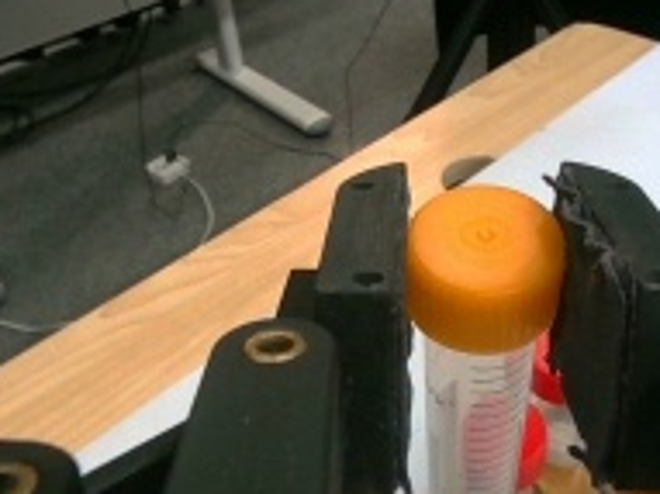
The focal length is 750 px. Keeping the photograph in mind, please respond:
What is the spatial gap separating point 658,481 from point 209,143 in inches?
65.21

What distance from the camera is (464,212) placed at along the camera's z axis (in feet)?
0.298

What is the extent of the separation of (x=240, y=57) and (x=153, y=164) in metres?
0.387

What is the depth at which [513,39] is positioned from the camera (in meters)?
1.573

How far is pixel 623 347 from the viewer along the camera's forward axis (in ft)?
0.240

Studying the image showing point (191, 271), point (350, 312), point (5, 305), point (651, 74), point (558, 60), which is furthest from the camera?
point (5, 305)

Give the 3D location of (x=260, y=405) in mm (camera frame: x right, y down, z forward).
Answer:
(-6, 13, 64)

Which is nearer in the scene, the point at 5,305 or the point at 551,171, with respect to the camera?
the point at 551,171

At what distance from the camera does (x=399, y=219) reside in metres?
0.091

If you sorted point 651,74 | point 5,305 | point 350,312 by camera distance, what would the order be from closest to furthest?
point 350,312
point 651,74
point 5,305

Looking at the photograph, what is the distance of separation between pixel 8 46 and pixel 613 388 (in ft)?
5.578

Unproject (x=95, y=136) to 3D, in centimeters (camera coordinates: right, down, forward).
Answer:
(-52.9, -25.5, 176.5)

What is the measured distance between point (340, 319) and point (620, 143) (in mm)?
438

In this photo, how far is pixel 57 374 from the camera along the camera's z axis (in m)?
0.405

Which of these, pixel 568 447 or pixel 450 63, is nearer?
pixel 568 447

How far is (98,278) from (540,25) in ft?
3.342

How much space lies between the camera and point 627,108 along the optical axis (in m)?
0.495

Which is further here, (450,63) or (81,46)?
(81,46)

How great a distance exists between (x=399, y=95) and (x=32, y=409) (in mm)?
1476

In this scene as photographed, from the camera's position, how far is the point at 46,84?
6.477 ft

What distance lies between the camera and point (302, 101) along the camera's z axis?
1.703 meters

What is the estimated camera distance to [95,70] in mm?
2003

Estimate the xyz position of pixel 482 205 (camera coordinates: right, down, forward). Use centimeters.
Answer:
(1.9, -0.5, 9.1)
